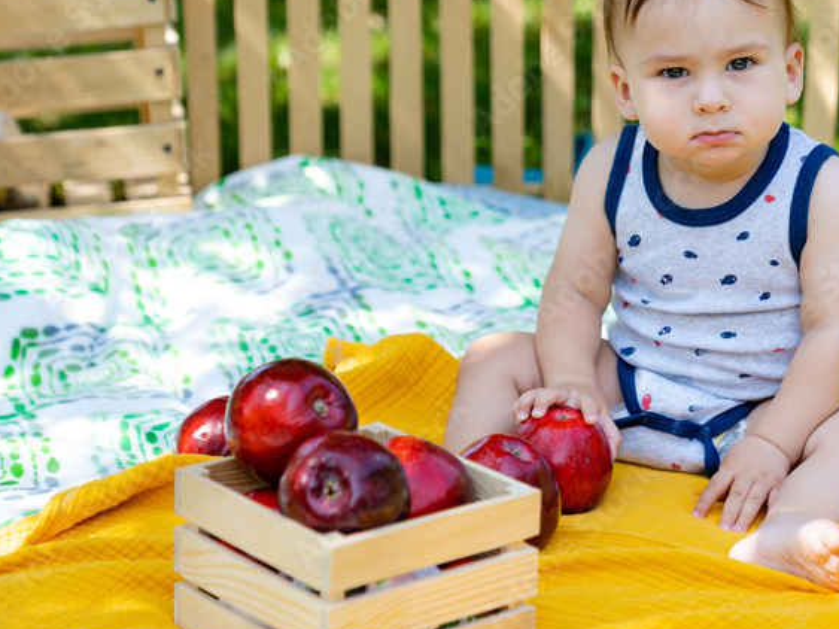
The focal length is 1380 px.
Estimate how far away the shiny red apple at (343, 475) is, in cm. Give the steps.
Endpoints: (277, 488), (408, 488)
Actual size ≈ 19.1 cm
Apparent size = 408 - 277 = 131 px
Depth = focal length × actual size / apparent size = 1380 × 19.1 / 131 = 201.2 cm
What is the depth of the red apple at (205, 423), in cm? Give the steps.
Endpoints: (219, 396), (219, 456)
Actual size ≈ 12.0 cm
Apparent size = 456 - 396 = 60 px
Depth = focal length × actual size / apparent size = 1380 × 12.0 / 60 = 276.0 cm
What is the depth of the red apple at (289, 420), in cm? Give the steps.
Endpoints: (231, 452), (337, 377)
Actual size ≈ 20.6 cm
Apparent size = √((337 - 231)² + (452 - 377)²) = 130 px
Depth = focal length × actual size / apparent size = 1380 × 20.6 / 130 = 218.7 cm
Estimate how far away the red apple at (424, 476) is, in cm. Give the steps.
Endpoints: (401, 434), (425, 514)
Actual size ≈ 13.1 cm
Apparent size = √((425 - 401)² + (514 - 434)²) = 84 px
Depth = focal length × actual size / apparent size = 1380 × 13.1 / 84 = 215.2 cm
